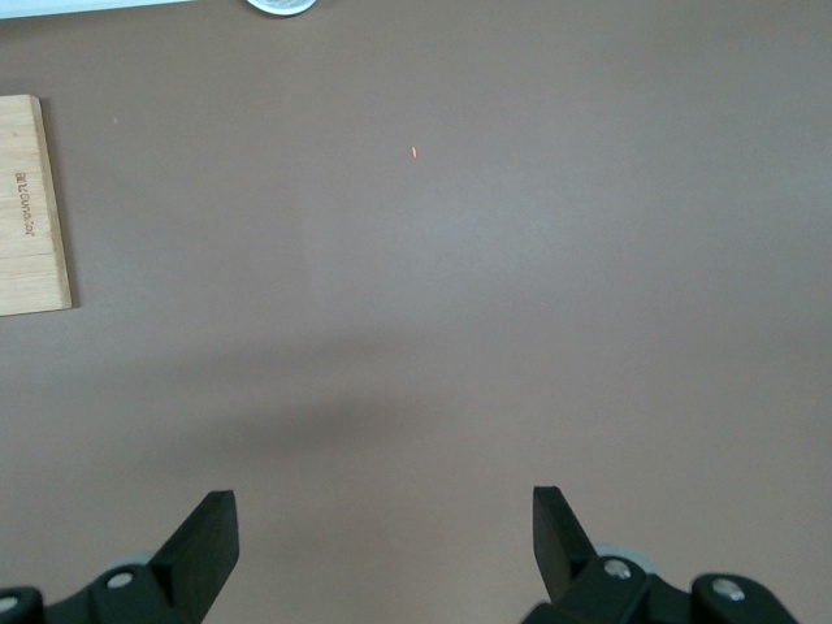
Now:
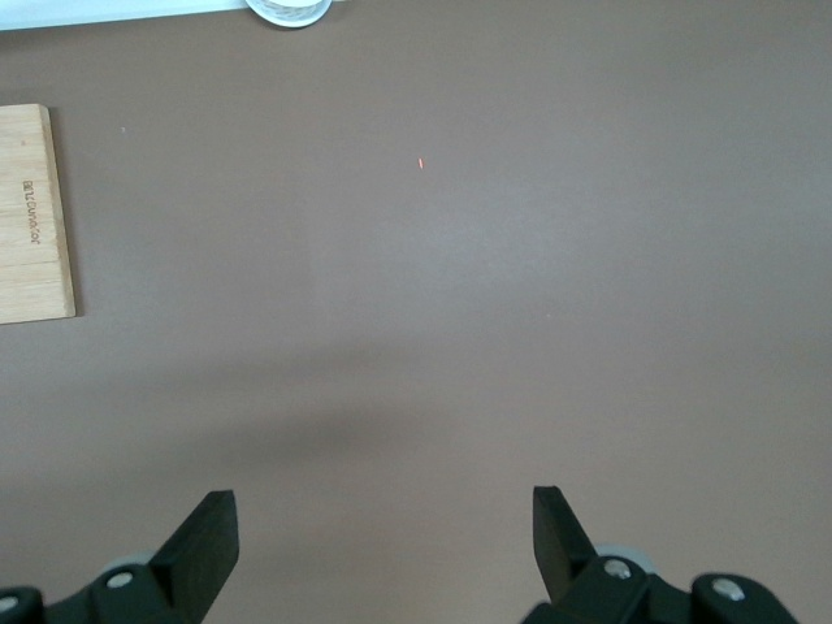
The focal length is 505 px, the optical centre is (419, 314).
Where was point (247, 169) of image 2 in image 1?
[240, 159]
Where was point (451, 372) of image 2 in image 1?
[446, 360]
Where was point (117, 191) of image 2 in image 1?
[111, 183]
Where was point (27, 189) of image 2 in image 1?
[20, 180]
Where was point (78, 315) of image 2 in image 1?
[74, 307]
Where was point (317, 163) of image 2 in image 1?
[311, 152]
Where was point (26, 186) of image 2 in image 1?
[19, 178]
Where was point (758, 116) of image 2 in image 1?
[753, 101]
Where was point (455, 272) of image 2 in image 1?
[449, 261]
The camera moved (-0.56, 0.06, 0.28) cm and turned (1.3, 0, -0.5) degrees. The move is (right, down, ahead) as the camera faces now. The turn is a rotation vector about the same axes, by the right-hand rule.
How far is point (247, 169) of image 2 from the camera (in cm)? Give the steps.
Match in image 1: (240, 159)
Lens distortion: small
Corrected for the turn = (240, 159) rotated by (-1.3, 0, 0.5) degrees = (242, 170)
Shift in x = 242 − 247 = -5 px, too small to triangulate
Estimated depth ≈ 57.1 cm
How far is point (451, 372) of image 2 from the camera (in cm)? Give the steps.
Match in image 1: (446, 360)
Lens distortion: small
Corrected for the turn = (446, 360) rotated by (-1.3, 0, 0.5) degrees = (446, 372)
Shift in x = 446 − 451 = -5 px, too small to triangulate
Estimated depth ≈ 58.5 cm
